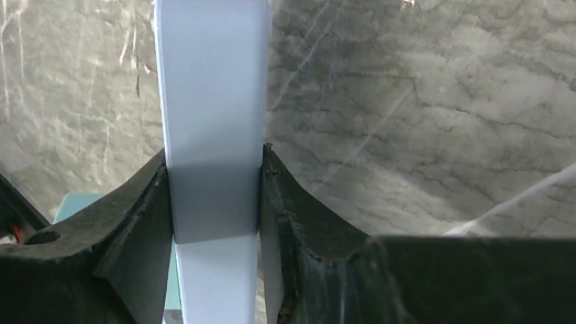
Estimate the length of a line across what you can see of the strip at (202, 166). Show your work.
Physical span: about 2.6 cm
Opposite edges: (167, 166), (261, 166)
Span in the image = 261 - 167 = 94 px
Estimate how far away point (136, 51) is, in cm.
21.7
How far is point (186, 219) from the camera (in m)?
0.131
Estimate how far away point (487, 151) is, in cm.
12.3
